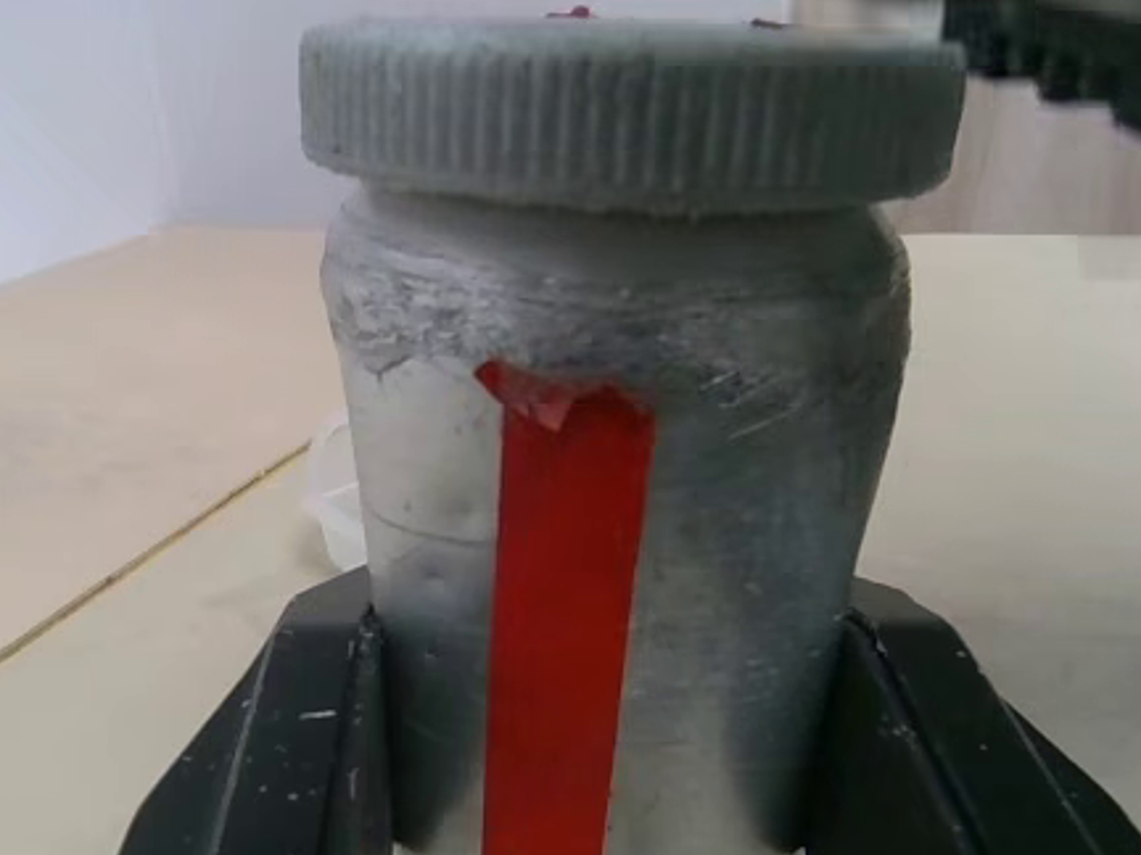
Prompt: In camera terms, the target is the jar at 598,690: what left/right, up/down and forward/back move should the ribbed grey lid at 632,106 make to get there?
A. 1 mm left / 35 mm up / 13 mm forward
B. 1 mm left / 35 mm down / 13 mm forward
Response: B.

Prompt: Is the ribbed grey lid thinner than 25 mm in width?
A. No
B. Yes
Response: B.

